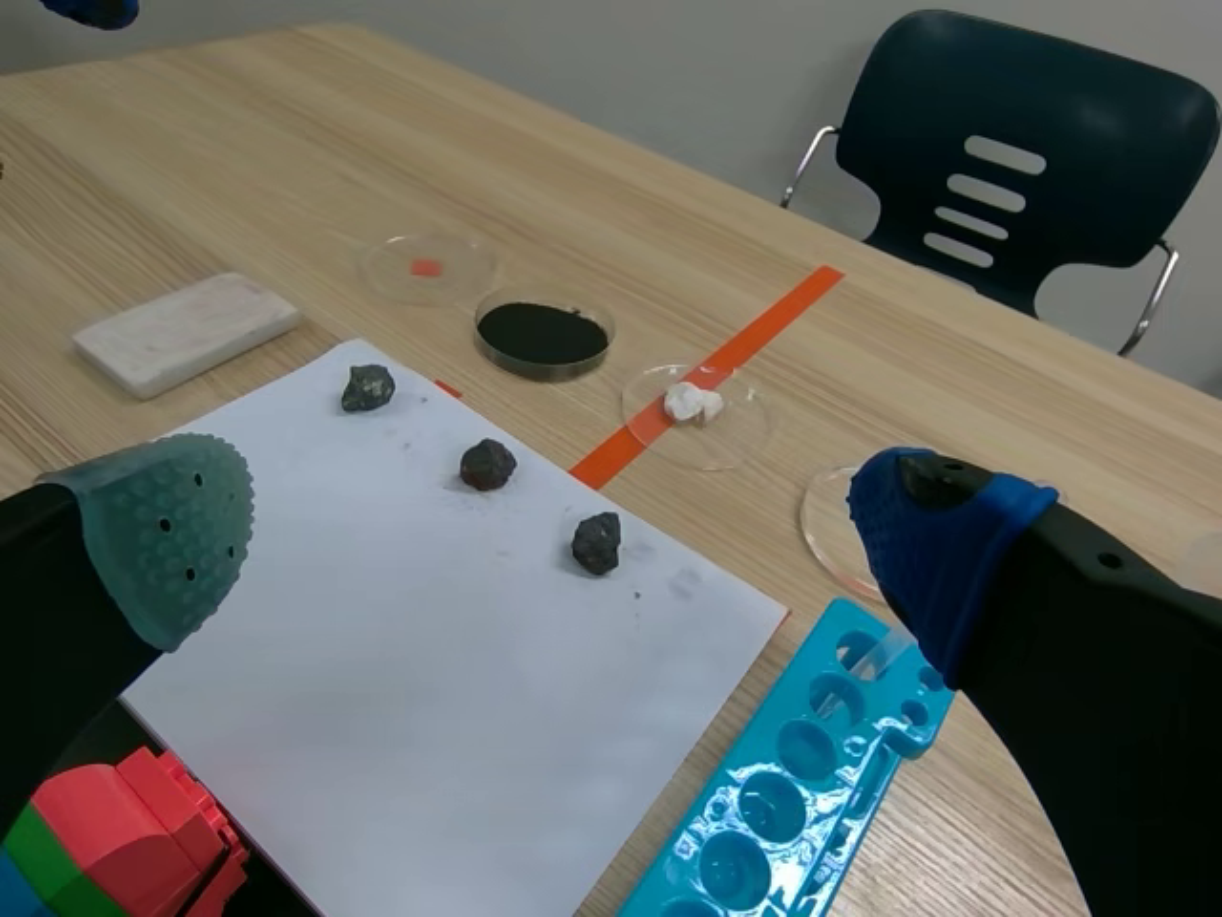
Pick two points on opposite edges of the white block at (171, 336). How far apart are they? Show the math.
True span ≈ 10.0 cm
Edge pixels: (104, 370), (266, 289)
Span in pixels = √((266 − 104)² + (370 − 289)²) = 181 px
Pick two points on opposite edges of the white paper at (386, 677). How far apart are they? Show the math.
True span ≈ 21.8 cm
Edge pixels: (271, 859), (531, 451)
Span in pixels = √((531 − 271)² + (859 − 451)²) = 484 px
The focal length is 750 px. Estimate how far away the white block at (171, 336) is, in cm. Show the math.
Distance from the camera = focal length × true span ÷ span in pixels = 750 × 10.0 ÷ 181 = 41.4 cm
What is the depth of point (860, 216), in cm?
140.7
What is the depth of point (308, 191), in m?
0.572
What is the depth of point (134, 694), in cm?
28.5
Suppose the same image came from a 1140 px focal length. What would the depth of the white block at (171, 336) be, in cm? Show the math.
Distance from the camera = focal length × true span ÷ span in pixels = 1140 × 10.0 ÷ 181 = 63.0 cm
